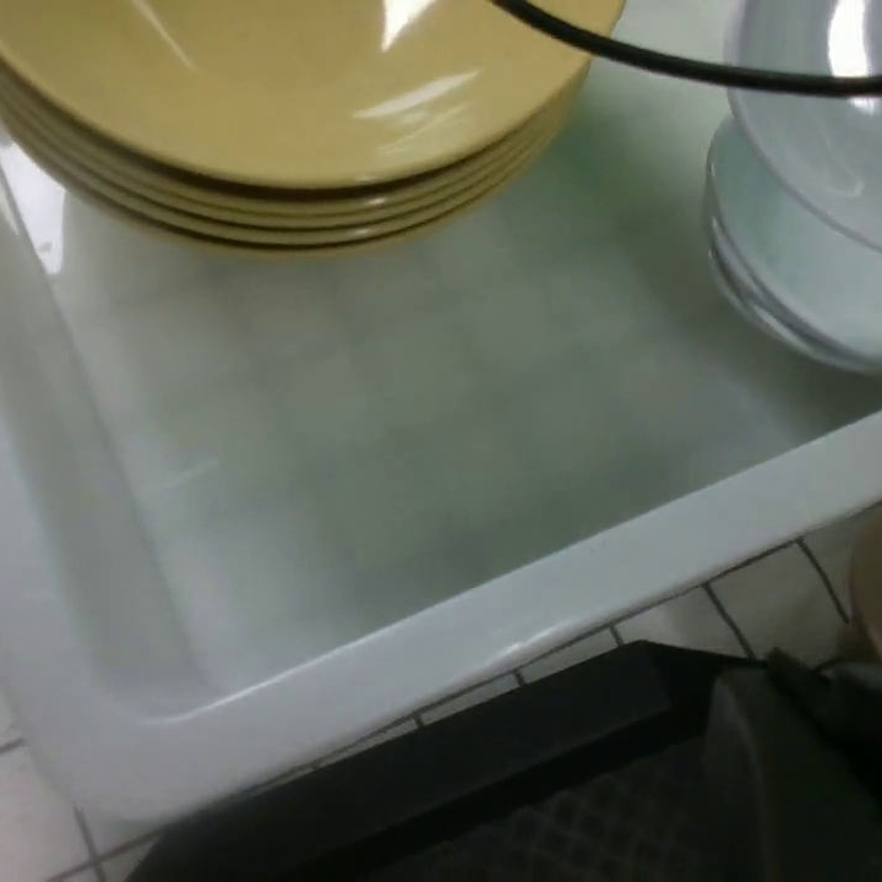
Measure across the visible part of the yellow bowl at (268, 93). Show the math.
True size ≈ 14.6 cm
Edge pixels: (39, 94), (557, 94)
Size in the image = 557 - 39 = 518 px
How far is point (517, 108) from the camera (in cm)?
32.5
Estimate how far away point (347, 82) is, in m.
0.391
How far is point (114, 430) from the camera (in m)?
0.420
